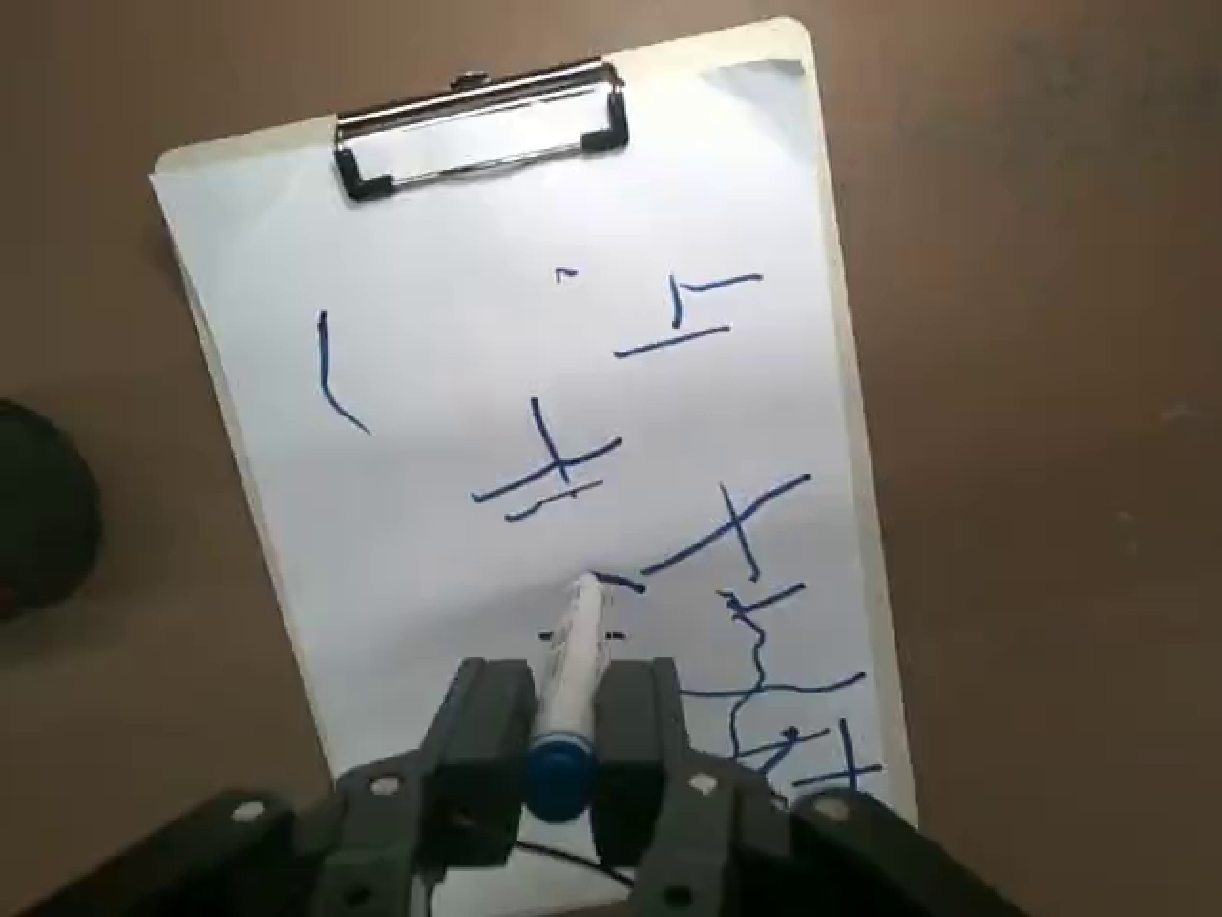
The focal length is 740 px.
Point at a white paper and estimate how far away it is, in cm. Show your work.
Pixel: (472, 297)
Edges: (257, 517), (848, 428)
Span in the image = sqrt((848 - 257)^2 + (517 - 428)^2) = 598 px
Physical span ≈ 21.5 cm
Distance = focal length * physical span / span in the image = 740 * 21.5 / 598 = 26.6 cm
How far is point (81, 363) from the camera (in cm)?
25.9
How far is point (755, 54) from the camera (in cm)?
23.9
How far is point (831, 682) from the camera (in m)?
0.280
